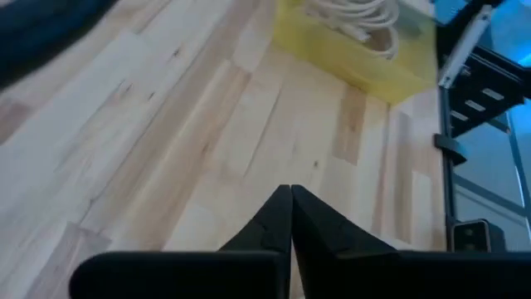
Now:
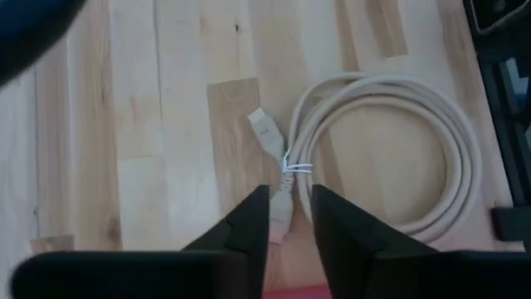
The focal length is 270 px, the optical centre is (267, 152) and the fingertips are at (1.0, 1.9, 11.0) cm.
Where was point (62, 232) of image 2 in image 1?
[103, 232]
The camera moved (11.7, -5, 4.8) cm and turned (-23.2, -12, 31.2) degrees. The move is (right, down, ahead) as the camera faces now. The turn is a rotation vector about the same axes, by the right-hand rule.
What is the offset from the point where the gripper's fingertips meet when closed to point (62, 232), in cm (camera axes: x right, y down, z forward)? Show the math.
Same point in image 1: (103, 232)
Lens distortion: small
With the camera's turn undone = (103, 232) rotated by (23.2, 12, -31.2) degrees = (207, 171)
Parallax in x = 207 - 62 = 145 px
Pixels from centre = 207 - 267 = -60 px
Depth = (focal length · move right - pixels from centre · move ahead) / parallax = (270 · 11.7 - (-60) · 4.8) / 145 = (3159 - (-288)) / 145 = 3447 / 145 = 23.8 cm
Right of the camera ≈ -18.3 cm
Down from the camera ≈ 7.1 cm
Offset = (right, down, depth) - fingertips = (-18.3, 7.1, 23.8) - (1.0, 1.9, 11.0) = (-19.3, 5.2, 12.8) cm
Between the fingers? no
